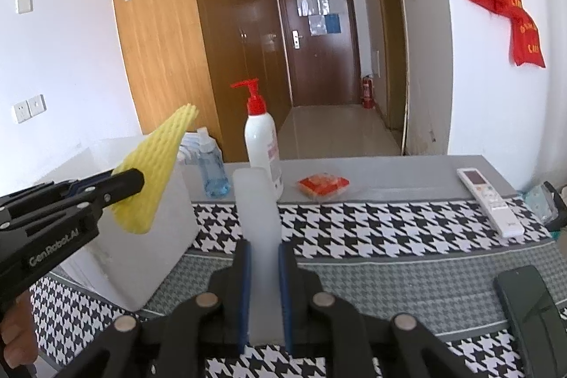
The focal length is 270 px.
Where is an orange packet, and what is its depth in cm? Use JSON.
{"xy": [322, 184], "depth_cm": 42.9}
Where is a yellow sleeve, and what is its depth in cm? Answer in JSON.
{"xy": [152, 178], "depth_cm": 19.6}
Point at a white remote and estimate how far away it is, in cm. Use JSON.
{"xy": [489, 200], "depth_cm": 31.0}
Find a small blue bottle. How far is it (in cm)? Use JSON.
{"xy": [212, 170], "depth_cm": 47.0}
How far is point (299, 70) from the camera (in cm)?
363.4
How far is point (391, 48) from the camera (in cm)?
222.8
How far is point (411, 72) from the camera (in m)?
1.659
